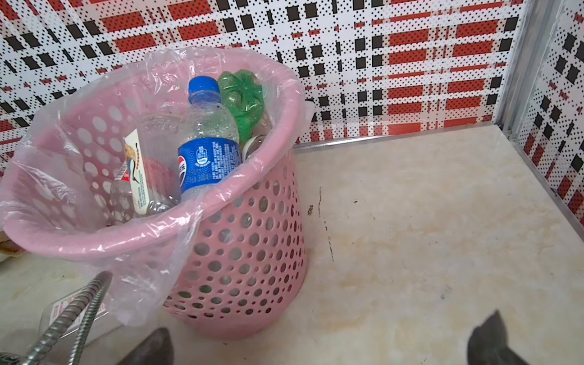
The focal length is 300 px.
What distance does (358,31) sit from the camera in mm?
511

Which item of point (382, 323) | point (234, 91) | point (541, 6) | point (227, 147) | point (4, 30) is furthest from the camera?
point (4, 30)

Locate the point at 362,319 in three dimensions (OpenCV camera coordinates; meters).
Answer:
(0.095, 0.167, 0.392)

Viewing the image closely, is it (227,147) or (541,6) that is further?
(541,6)

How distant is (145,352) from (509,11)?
630mm

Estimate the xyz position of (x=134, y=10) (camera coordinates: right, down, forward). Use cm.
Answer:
(-24.9, -25.8, 50.2)

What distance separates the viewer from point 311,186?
1.875 feet

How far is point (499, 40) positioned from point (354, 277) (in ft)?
1.500

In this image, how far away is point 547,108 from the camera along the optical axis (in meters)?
0.475

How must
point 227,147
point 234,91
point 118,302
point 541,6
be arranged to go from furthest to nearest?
point 541,6
point 234,91
point 227,147
point 118,302

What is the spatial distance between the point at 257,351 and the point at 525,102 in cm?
59.6

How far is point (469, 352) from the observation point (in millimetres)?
92

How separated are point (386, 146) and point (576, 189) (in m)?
0.310

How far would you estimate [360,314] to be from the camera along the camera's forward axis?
1.305 feet

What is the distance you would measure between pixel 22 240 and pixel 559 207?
25.96 inches

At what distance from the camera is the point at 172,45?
0.542 metres

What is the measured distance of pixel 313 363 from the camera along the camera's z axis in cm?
37.1

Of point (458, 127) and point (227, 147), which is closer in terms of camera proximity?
point (227, 147)

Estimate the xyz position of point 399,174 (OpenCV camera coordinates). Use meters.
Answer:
(0.203, -0.014, 0.549)

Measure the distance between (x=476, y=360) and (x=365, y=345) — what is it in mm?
318

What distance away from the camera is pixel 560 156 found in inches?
18.05

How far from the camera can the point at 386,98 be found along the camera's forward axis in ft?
1.944

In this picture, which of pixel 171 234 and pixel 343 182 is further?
pixel 343 182
